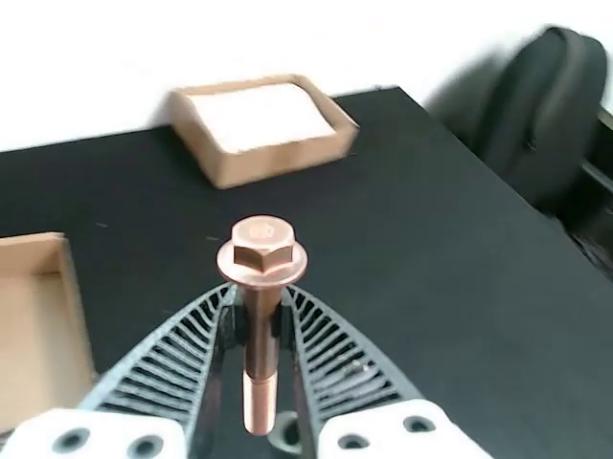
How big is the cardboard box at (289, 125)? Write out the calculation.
Actual size ≈ 20.4 cm
Edge pixels: (183, 140), (350, 118)
Apparent size = √((350 - 183)² + (140 - 118)²) = 168 px
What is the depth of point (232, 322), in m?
0.12
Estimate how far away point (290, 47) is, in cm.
54.5
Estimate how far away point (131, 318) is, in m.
0.35
